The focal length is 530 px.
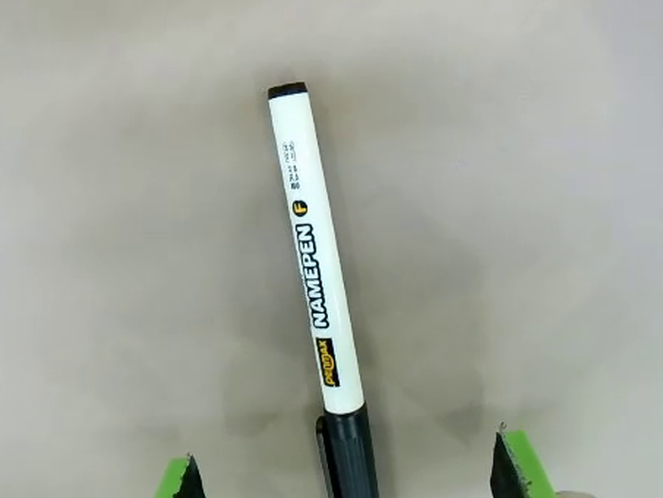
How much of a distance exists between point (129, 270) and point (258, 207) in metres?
0.042

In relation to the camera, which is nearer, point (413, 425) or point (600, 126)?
point (600, 126)

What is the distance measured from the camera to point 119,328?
0.149 metres

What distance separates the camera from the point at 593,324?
0.144m

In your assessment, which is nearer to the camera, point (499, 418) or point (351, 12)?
point (351, 12)

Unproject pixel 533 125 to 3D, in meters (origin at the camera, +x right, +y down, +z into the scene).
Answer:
(0.053, -0.033, 0.131)

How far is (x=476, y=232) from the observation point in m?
0.139

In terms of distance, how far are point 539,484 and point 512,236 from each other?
6.5cm

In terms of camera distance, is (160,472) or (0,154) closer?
(0,154)

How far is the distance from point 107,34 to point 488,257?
0.394 feet

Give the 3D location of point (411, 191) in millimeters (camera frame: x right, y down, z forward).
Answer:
(21, -15, 137)

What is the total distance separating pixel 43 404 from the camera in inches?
6.16

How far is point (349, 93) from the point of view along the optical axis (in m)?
0.131

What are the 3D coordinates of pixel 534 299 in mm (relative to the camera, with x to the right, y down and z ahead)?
(58, 14, 143)

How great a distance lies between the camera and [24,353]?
152 millimetres

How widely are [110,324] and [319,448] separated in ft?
0.241

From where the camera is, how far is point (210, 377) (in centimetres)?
15.1

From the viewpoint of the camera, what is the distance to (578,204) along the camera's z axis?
136mm

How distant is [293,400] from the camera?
15.3cm

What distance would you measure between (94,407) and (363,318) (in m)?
0.093

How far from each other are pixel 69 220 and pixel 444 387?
12.0 centimetres
